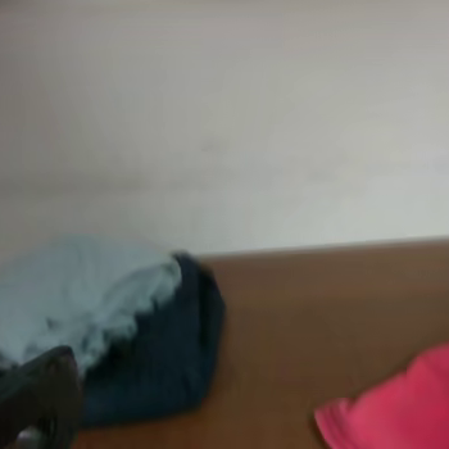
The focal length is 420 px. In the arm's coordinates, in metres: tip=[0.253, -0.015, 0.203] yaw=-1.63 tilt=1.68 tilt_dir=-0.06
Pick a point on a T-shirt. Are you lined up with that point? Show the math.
T-shirt: pixel (436, 385)
Going straight down, the gripper lands: below the picture
Error right in the picture ≈ 0.121 m
Error up in the picture ≈ 0.204 m
Picture right, in the arm's axes = (cos(yaw), sin(yaw)) = (cos(-1.63), sin(-1.63)) = (-0.059, -0.998)
Picture up, in the arm's axes = (-sin(yaw), cos(yaw)) = (0.998, -0.059)
Move = error right · picture right + error up · picture up = 0.121 · (-0.059, -0.998) + 0.204 · (0.998, -0.059) = (0.196, -0.133) m
New position = tip + move = (0.253, -0.015) + (0.196, -0.133) = (0.449, -0.148) m
Length of the move = √(0.196² + (-0.133)²) = 0.237 m
Lined up (within 0.02 m)? 0.237 ≥ 0.02, so no
